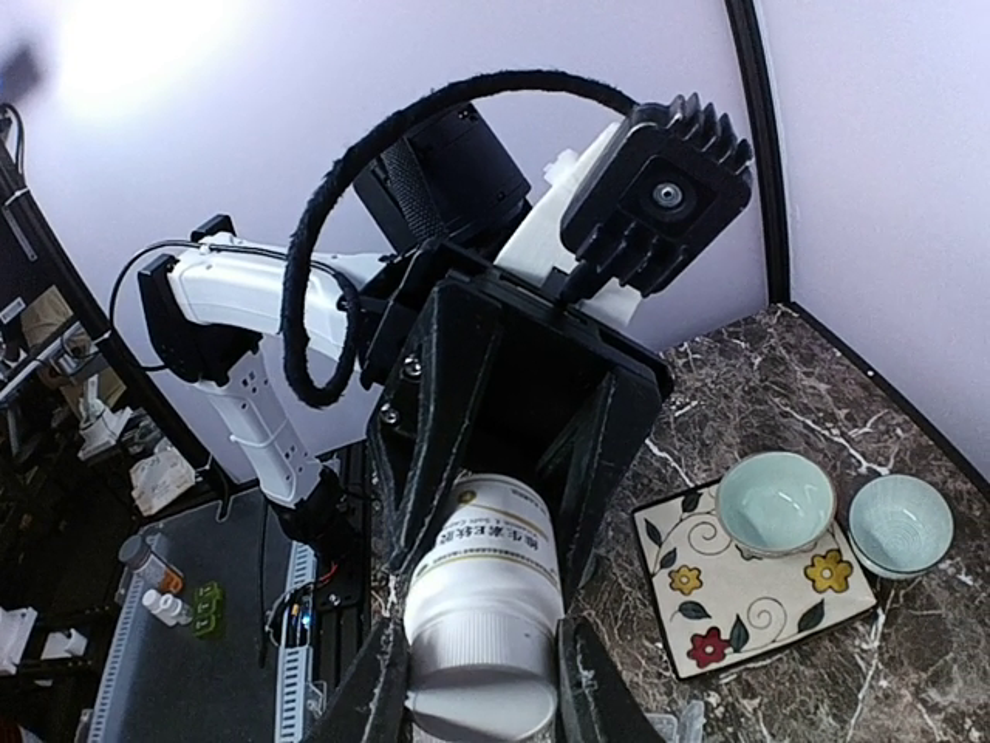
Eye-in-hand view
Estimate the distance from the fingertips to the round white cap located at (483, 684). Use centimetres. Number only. 1.4
